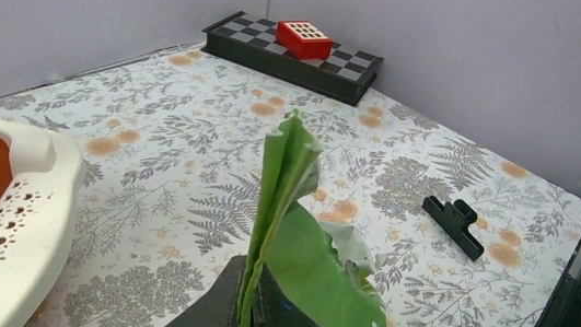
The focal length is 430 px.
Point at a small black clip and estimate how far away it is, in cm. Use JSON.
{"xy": [453, 218], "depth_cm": 52.7}
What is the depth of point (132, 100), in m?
0.658
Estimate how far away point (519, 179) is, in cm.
66.1
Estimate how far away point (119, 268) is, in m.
0.430
